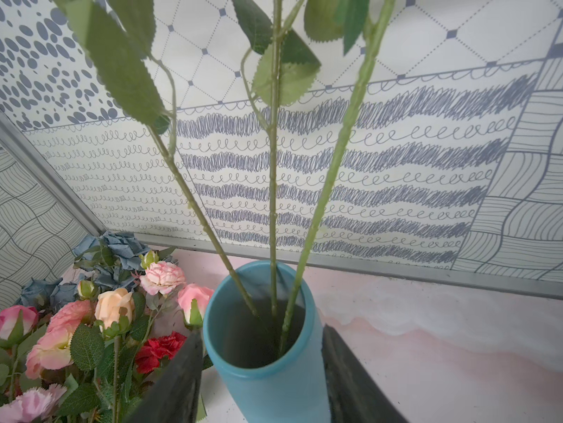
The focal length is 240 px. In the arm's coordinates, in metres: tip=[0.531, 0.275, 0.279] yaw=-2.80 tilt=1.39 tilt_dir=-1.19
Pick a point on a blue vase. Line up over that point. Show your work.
Blue vase: pixel (277, 392)
Where the gripper would land: (282, 391)
Offset right in the picture: about -0.003 m
Offset up in the picture: about 0.002 m
Picture right, in the arm's axes = (cos(yaw), sin(yaw)) = (cos(-2.80), sin(-2.80)) = (-0.942, -0.335)
Picture up, in the arm's axes = (-sin(yaw), cos(yaw)) = (0.335, -0.942)
Move = offset right * picture right + offset up * picture up = -0.003 * (-0.942, -0.335) + 0.002 * (0.335, -0.942) = (0.003, -0.001) m
New position = tip + move = (0.531, 0.275) + (0.003, -0.001) = (0.534, 0.274) m
Distance to move = sqrt(0.003^2 + (-0.001)^2) = 0.003 m
Lined up to begin with (within 0.02 m)? 0.003 < 0.02, so yes
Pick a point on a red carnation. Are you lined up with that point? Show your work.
Red carnation: pixel (160, 347)
Where the gripper would land: (282, 391)
Offset right in the picture: about -0.172 m
Offset up in the picture: about 0.093 m
Picture right, in the arm's axes = (cos(yaw), sin(yaw)) = (cos(-2.80), sin(-2.80)) = (-0.942, -0.335)
Picture up, in the arm's axes = (-sin(yaw), cos(yaw)) = (0.335, -0.942)
Move = offset right * picture right + offset up * picture up = -0.172 * (-0.942, -0.335) + 0.093 * (0.335, -0.942) = (0.193, -0.030) m
New position = tip + move = (0.531, 0.275) + (0.193, -0.030) = (0.724, 0.245) m
Distance to move = sqrt(0.193^2 + (-0.030)^2) = 0.195 m
Lined up (within 0.02 m)? 0.195 >= 0.02, so no
